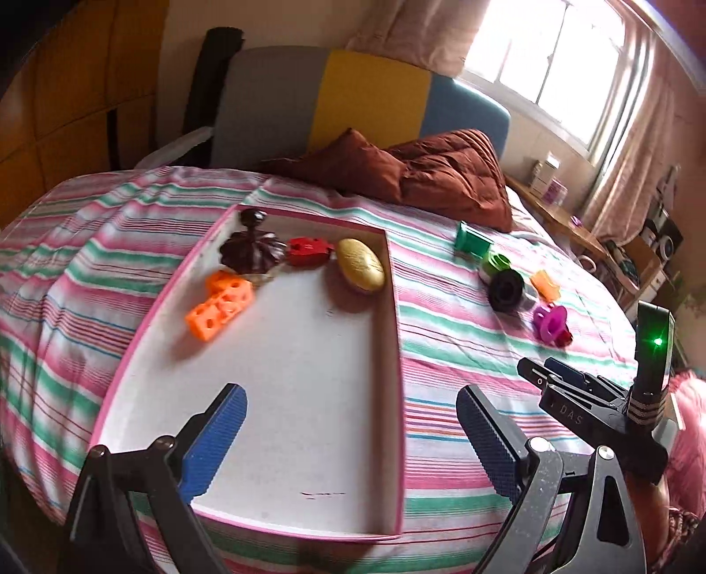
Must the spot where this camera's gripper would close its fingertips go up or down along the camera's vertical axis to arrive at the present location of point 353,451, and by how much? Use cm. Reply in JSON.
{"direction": "down", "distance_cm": 6.0}

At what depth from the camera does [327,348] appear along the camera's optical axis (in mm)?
215

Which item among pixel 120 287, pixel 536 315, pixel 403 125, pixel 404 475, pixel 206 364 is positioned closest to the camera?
pixel 404 475

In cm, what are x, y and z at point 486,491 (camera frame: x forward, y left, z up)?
(15.2, -10.4, -14.0)

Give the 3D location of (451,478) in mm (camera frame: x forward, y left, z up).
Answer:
(158, -73, -123)

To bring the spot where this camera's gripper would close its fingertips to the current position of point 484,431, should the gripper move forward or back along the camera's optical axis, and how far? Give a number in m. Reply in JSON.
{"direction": "back", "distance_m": 0.049}

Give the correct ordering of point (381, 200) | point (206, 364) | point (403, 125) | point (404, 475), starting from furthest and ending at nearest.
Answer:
point (403, 125) > point (381, 200) > point (206, 364) > point (404, 475)

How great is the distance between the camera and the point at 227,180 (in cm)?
39.9

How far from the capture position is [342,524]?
0.126m

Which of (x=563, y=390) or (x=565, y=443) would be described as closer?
(x=563, y=390)

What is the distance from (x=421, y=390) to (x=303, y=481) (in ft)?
0.384

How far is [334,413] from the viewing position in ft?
0.587

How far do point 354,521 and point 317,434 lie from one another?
0.065 m

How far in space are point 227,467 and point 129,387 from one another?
0.090 metres

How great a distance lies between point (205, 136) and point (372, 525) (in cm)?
111.3

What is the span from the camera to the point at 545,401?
0.501 ft

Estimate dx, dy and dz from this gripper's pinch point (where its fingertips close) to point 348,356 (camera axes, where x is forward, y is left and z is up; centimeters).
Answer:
(8.4, 0.1, -0.3)

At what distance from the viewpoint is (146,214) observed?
0.300 metres

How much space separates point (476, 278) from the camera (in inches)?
14.18

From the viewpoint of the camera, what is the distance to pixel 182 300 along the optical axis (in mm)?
210

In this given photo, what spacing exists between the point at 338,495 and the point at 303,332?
0.429 ft

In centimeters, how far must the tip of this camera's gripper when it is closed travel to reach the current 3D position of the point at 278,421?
7.3

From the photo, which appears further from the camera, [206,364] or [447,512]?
[206,364]

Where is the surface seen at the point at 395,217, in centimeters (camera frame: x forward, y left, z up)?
(41.4, -7.2, 14.6)

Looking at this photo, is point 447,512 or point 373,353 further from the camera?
point 373,353

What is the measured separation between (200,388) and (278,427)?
2.47 inches

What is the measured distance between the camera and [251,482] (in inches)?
5.25
